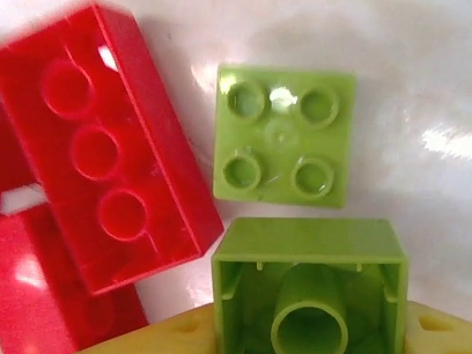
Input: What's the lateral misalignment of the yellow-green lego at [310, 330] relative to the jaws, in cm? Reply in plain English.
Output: Estimate: 0.1 cm to the right.
